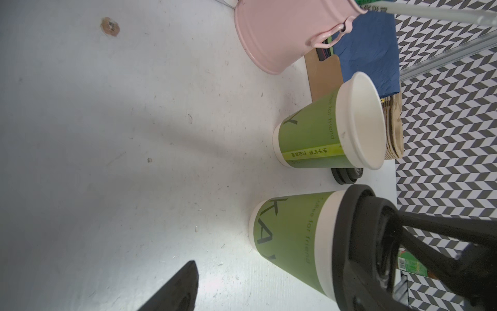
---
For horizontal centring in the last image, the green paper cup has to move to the left.
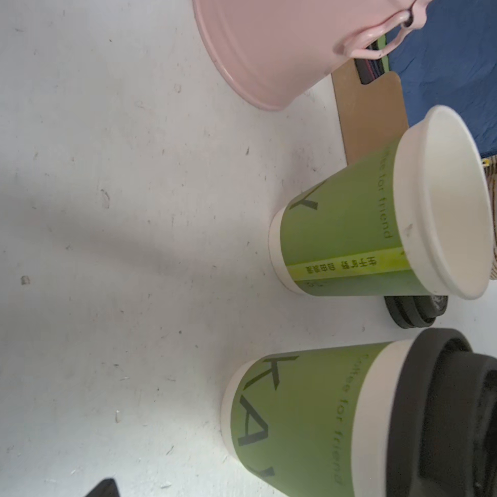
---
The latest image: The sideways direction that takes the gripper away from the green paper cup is left.
